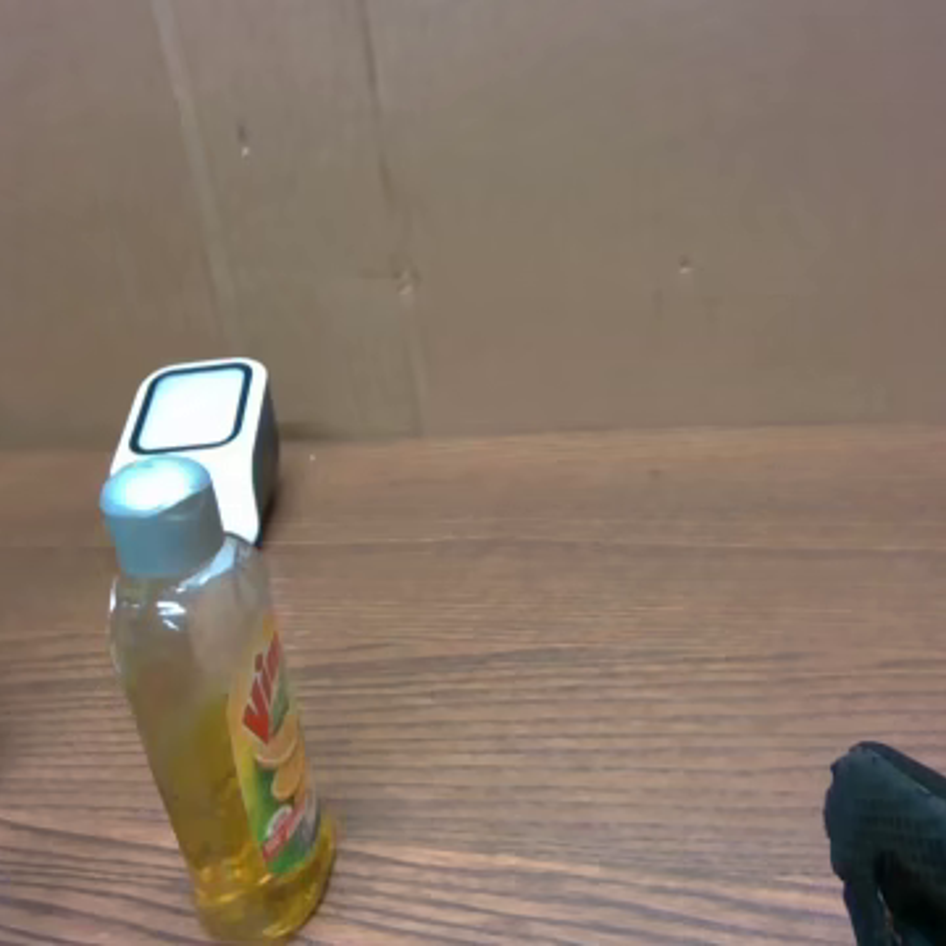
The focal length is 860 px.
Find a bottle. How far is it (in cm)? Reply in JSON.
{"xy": [195, 631], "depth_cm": 24.1}
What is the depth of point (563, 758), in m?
0.341
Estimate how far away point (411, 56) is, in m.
0.546
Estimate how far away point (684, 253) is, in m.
0.560
